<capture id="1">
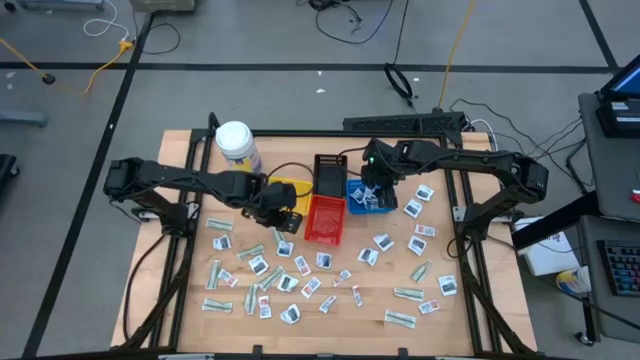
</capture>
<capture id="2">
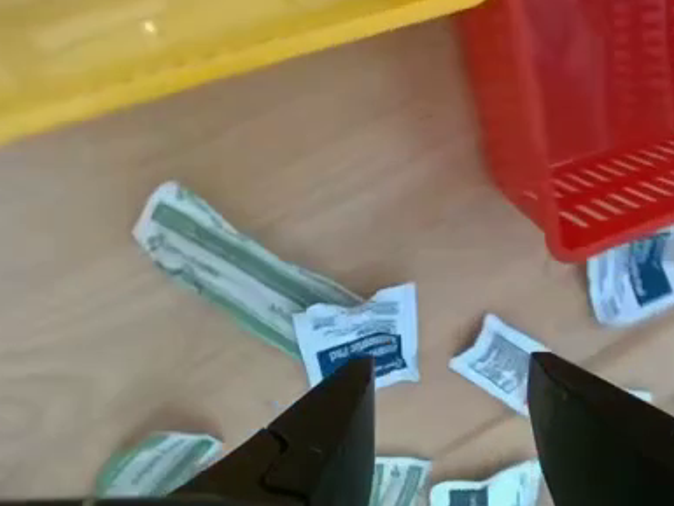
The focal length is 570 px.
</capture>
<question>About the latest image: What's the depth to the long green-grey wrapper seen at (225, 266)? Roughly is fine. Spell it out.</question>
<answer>Twenty centimetres</answer>
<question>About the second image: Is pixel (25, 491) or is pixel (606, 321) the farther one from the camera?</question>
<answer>Pixel (606, 321)</answer>
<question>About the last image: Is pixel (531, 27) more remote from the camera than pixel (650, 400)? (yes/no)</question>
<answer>No</answer>
